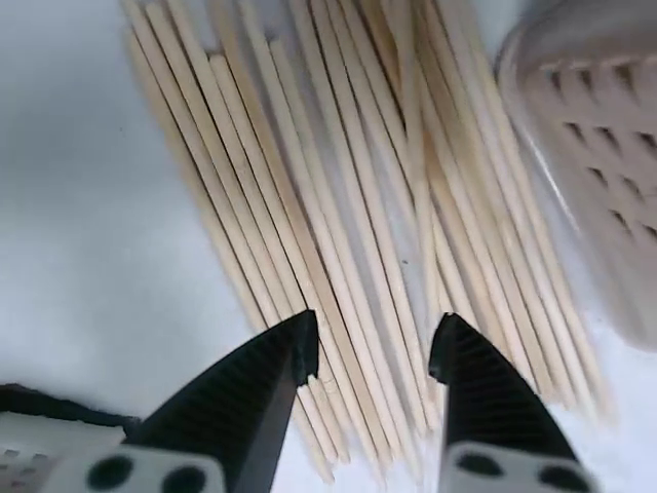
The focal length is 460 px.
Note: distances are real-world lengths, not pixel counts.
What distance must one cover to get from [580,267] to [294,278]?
118 millimetres

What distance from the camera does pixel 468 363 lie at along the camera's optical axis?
0.107 meters

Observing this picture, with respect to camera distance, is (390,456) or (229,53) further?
(390,456)

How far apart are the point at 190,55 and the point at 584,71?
0.403 feet

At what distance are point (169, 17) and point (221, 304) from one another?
106 millimetres

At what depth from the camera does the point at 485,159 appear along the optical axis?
0.573 feet

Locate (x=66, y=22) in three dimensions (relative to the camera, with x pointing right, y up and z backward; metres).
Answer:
(-0.091, 0.075, -0.155)

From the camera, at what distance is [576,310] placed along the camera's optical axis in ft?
0.647

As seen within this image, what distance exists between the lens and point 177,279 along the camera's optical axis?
0.184 metres

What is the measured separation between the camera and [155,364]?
0.642ft

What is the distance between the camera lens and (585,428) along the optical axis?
0.741 ft

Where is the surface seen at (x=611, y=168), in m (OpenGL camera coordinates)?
(0.080, 0.023, -0.136)

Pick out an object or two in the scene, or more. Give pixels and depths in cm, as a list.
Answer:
- basket wall [595, 175]: 14.8 cm
- sticks [358, 203]: 17.7 cm

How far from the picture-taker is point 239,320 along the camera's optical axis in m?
0.191

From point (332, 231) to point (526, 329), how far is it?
0.313ft

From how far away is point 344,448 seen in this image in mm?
212

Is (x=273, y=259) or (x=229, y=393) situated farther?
(x=273, y=259)
